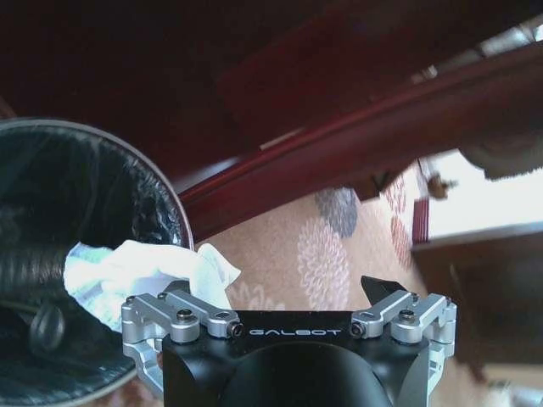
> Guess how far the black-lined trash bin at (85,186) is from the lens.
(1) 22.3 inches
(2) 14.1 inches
2
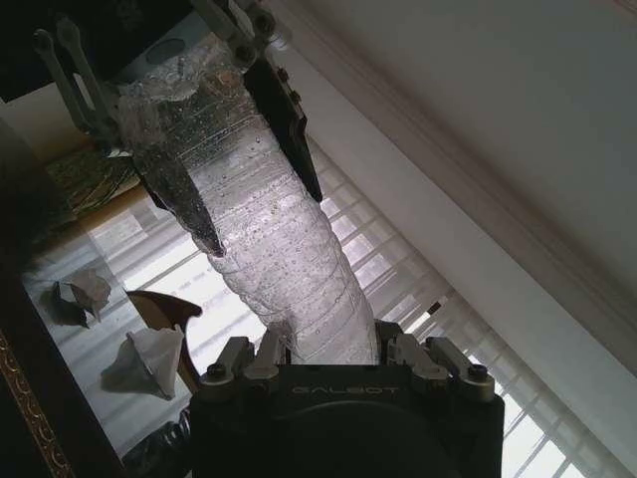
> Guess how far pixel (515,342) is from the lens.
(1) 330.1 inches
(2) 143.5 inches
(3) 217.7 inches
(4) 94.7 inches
4
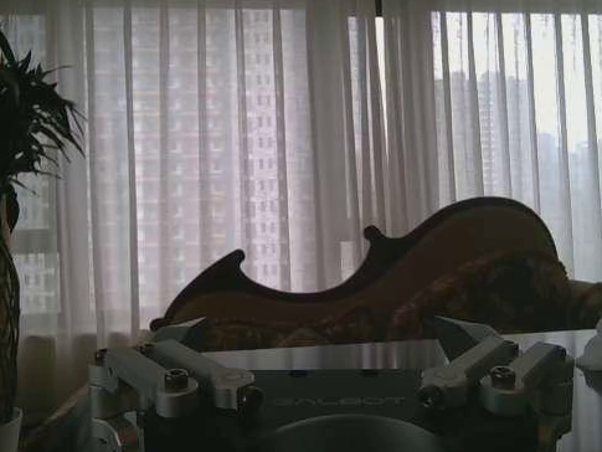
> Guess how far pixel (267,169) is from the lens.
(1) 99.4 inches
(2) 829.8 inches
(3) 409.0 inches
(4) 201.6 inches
1
